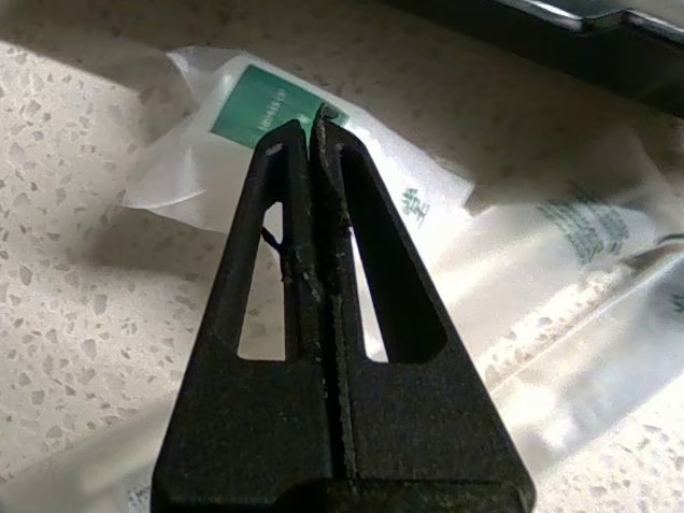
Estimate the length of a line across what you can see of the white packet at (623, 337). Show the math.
Real size ~ 2.6 cm
Edges: (601, 310), (663, 387)
Size in the image = sqrt((663 - 601)**2 + (387 - 310)**2) = 99 px
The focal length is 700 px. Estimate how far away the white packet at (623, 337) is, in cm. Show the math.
Distance = focal length * real size / size in the image = 700 * 2.6 / 99 = 18.4 cm
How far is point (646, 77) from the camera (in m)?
0.182
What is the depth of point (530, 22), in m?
0.172
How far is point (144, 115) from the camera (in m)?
0.194
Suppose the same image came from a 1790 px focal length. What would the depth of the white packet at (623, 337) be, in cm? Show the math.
Distance = focal length * real size / size in the image = 1790 * 2.6 / 99 = 47.0 cm
